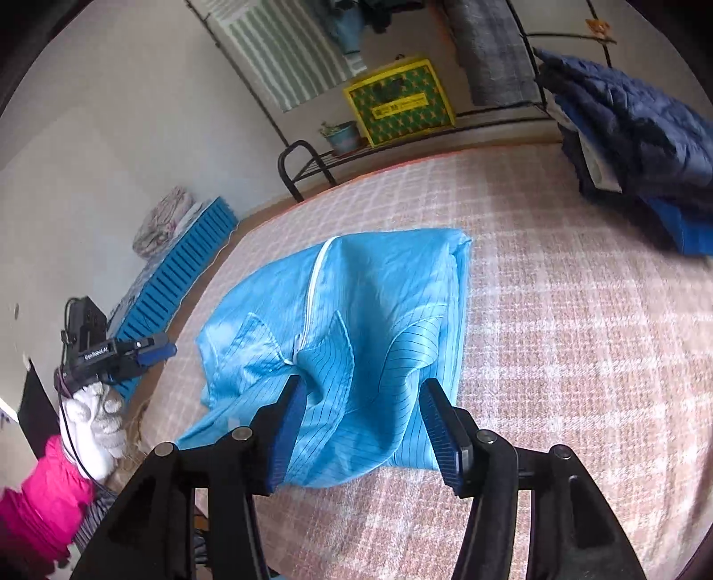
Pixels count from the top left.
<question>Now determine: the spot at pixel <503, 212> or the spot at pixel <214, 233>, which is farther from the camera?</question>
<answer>The spot at pixel <214, 233></answer>
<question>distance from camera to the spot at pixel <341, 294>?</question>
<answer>10.0in</answer>
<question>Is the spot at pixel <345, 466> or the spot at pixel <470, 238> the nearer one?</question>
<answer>The spot at pixel <345, 466></answer>
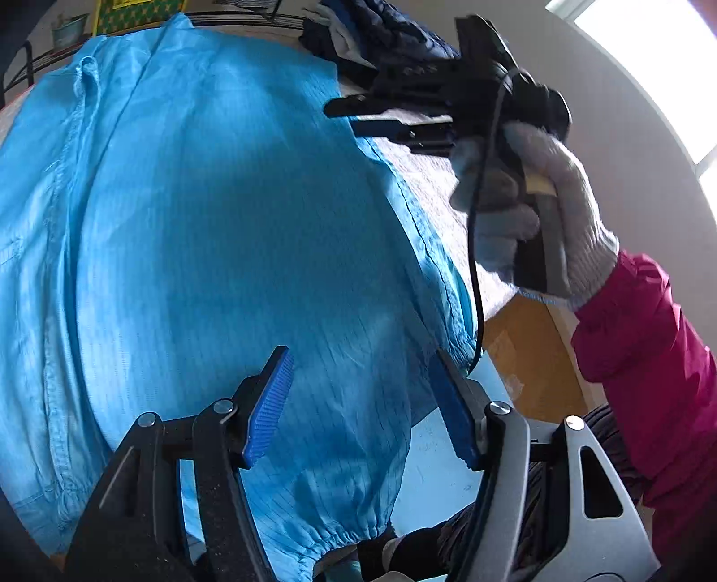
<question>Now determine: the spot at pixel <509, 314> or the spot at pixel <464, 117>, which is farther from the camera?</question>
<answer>The spot at pixel <509, 314></answer>
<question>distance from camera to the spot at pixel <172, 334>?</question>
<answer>5.1in</answer>
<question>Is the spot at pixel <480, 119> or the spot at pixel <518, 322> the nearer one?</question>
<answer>The spot at pixel <480, 119></answer>
